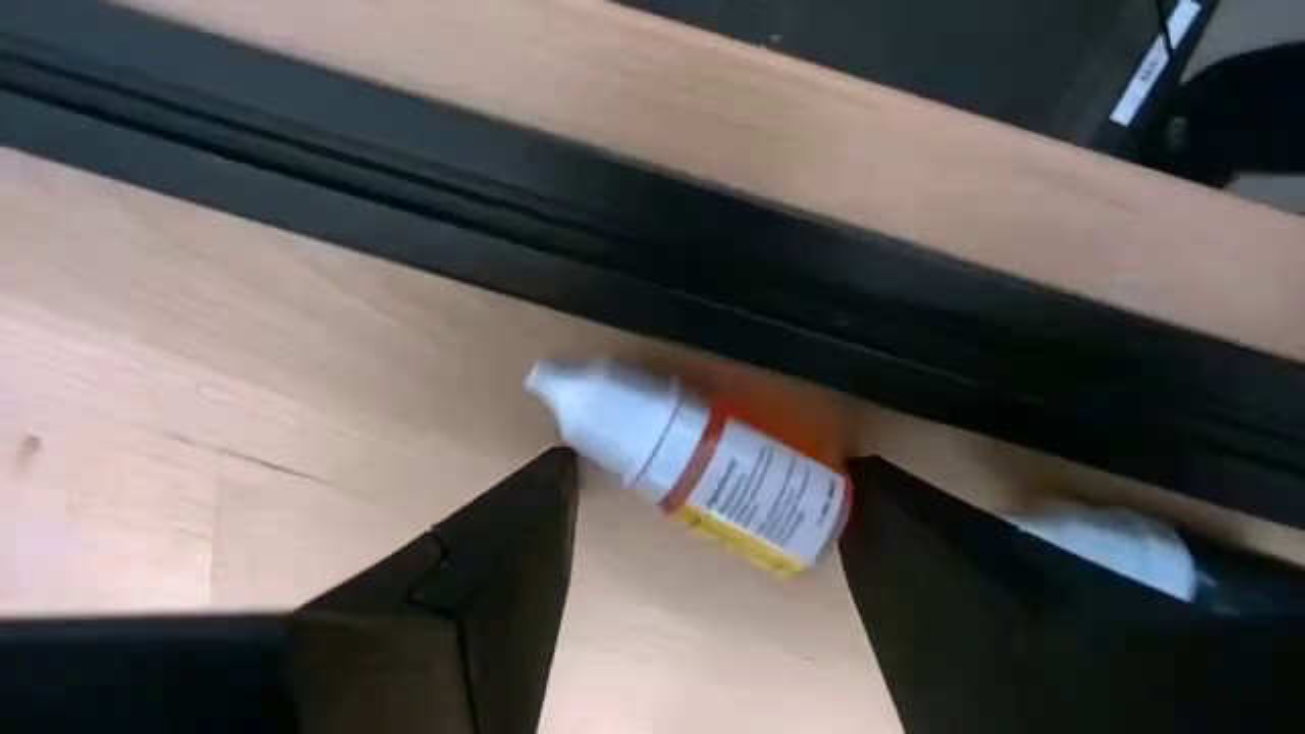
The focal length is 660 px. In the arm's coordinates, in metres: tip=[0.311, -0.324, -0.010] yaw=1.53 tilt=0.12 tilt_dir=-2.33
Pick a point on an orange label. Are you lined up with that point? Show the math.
Orange label: pixel (702, 474)
Going straight down, the gripper lands at: (711, 476)
Gap right in the picture ≈ -0.001 m
Gap up in the picture ≈ 0.008 m
Picture right, in the arm's axes = (cos(yaw), sin(yaw)) = (cos(1.53), sin(1.53)) = (0.041, 0.999)
Picture up, in the arm's axes = (-sin(yaw), cos(yaw)) = (-0.999, 0.041)
Move = gap right × picture right + gap up × picture up = -0.001 × (0.041, 0.999) + 0.008 × (-0.999, 0.041) = (-0.008, -0.001) m
Target = tip + move = (0.311, -0.324) + (-0.008, -0.001) = (0.303, -0.325) m
Length of the move = √((-0.008)² + (-0.001)²) = 0.008 m
Lined up (within 0.02 m)? 0.008 < 0.02, so yes
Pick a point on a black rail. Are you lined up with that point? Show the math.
Black rail: pixel (610, 225)
Going straight down, the gripper lands at: (711, 476)
Gap right in the picture ≈ -0.015 m
Gap up in the picture ≈ 0.041 m
Picture right, in the arm's axes = (cos(yaw), sin(yaw)) = (cos(1.53), sin(1.53)) = (0.041, 0.999)
Picture up, in the arm's axes = (-sin(yaw), cos(yaw)) = (-0.999, 0.041)
Move = gap right × picture right + gap up × picture up = -0.015 × (0.041, 0.999) + 0.041 × (-0.999, 0.041) = (-0.042, -0.013) m
Target = tip + move = (0.311, -0.324) + (-0.042, -0.013) = (0.269, -0.337) m
Length of the move = √((-0.042)² + (-0.013)²) = 0.044 m
Lined up (within 0.02 m)? 0.044 ≥ 0.02, so no
